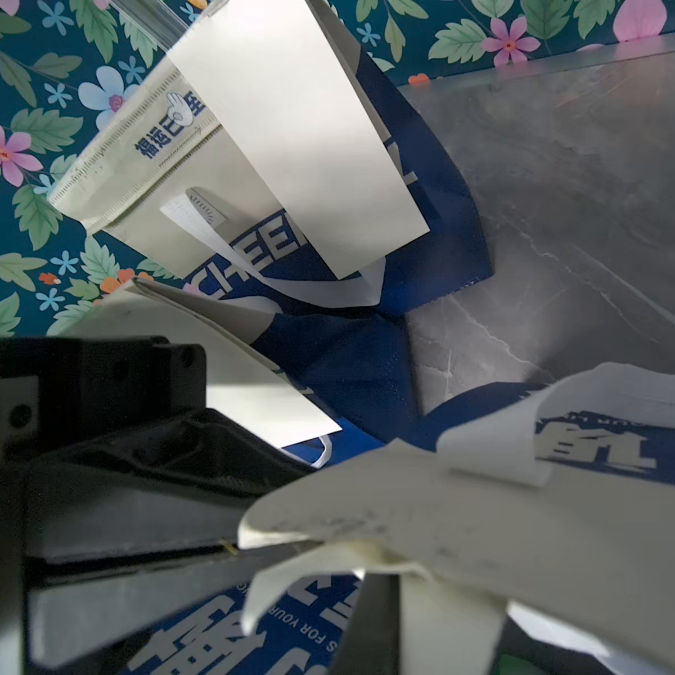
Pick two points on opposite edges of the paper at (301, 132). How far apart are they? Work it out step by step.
Real size ~ 6.8 cm
Opposite edges: (254, 168), (356, 90)
Size in pixels = sqrt((356 - 254)**2 + (168 - 90)**2) = 128 px
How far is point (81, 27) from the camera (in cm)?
50.4
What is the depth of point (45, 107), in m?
0.496
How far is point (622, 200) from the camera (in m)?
0.320
